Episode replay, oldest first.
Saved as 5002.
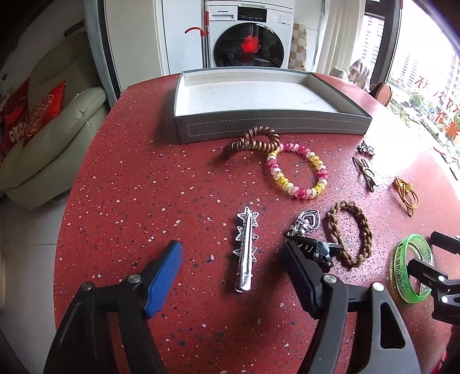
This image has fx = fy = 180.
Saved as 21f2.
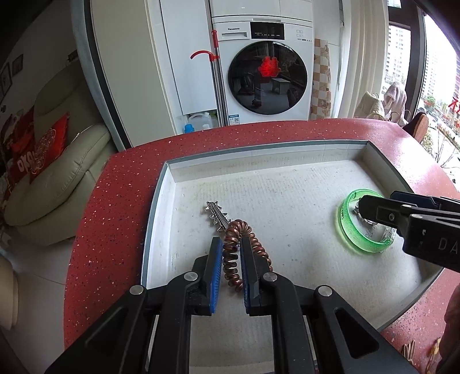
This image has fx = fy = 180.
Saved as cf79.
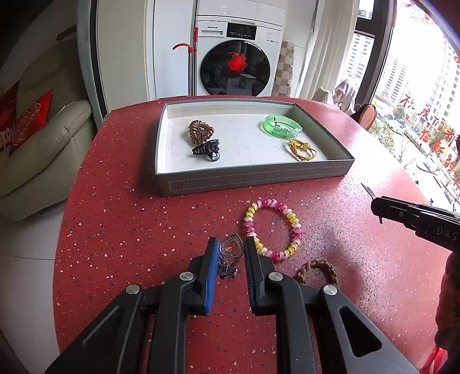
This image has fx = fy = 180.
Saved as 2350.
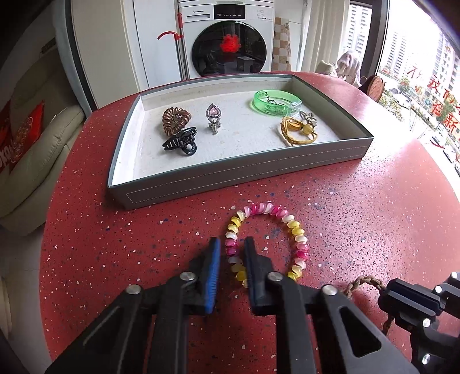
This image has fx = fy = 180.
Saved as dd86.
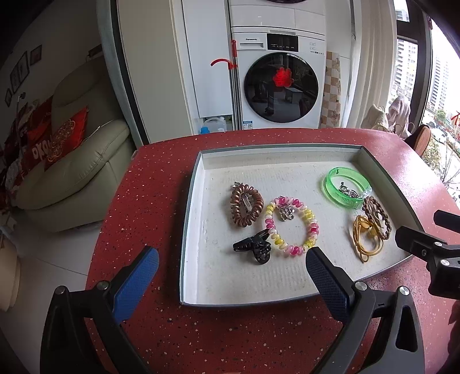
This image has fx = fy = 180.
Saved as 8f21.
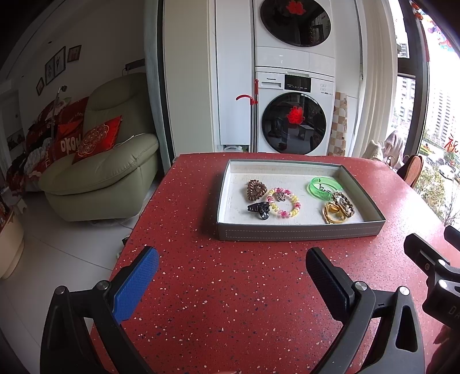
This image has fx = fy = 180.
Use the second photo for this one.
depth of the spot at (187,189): 21.2 centimetres
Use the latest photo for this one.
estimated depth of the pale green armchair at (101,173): 74.6 centimetres
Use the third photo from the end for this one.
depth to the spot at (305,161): 16.1 centimetres
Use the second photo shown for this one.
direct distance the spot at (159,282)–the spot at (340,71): 161.0 centimetres
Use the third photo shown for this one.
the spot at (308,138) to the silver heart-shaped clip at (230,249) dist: 28.3 centimetres
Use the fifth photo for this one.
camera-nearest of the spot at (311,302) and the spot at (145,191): The spot at (311,302)
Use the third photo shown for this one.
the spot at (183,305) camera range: 6.2 centimetres
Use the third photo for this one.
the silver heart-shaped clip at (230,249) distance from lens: 13.6 centimetres
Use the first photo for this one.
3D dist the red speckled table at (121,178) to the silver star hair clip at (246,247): 15.1 centimetres
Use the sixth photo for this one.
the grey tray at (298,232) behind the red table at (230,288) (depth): 4.0 centimetres
